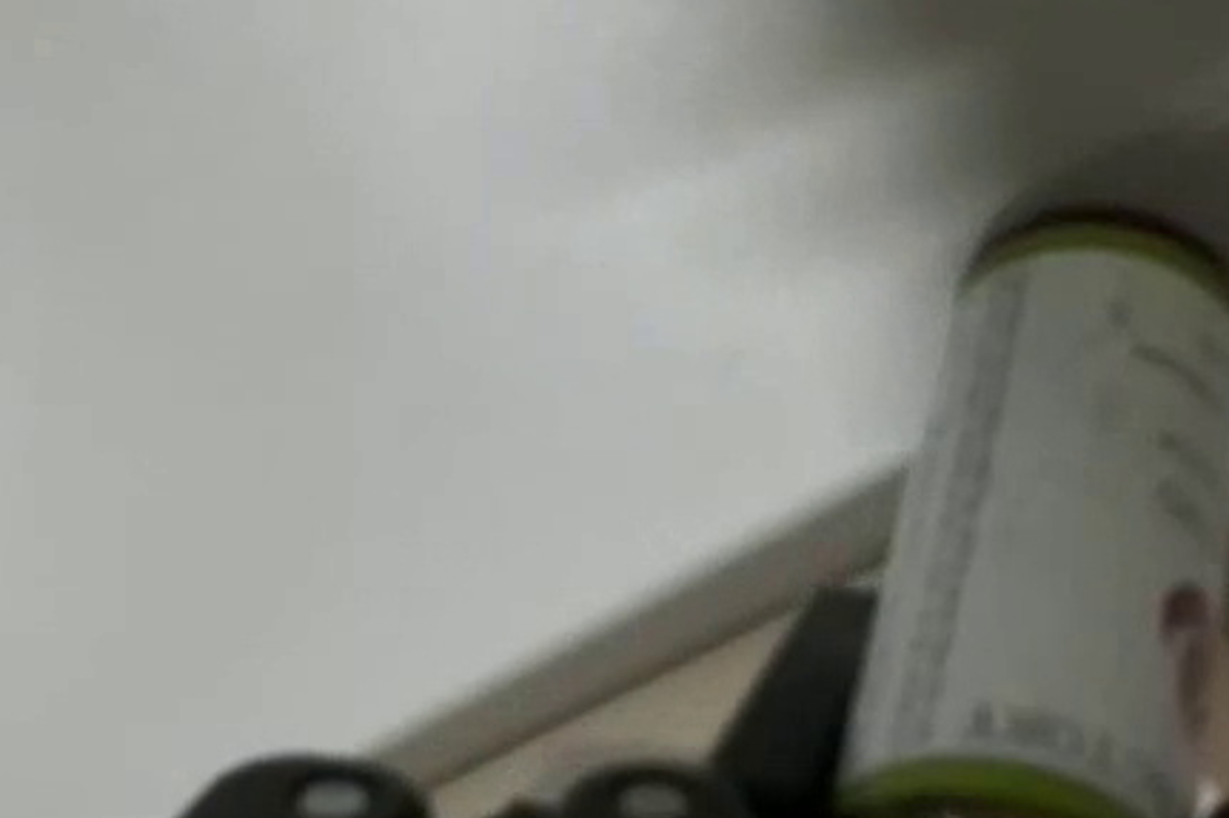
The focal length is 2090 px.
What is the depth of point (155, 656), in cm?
24.2
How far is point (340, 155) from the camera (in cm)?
18.8
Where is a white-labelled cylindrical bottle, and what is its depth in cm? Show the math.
Location: (1062, 505)
Edges: (868, 648), (1203, 706)
Size in the image = √((1203 − 868)² + (706 − 648)²) = 340 px
True size ≈ 2.2 cm
Depth = focal length × true size ÷ size in the image = 2090 × 2.2 ÷ 340 = 13.5 cm
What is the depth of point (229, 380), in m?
0.211
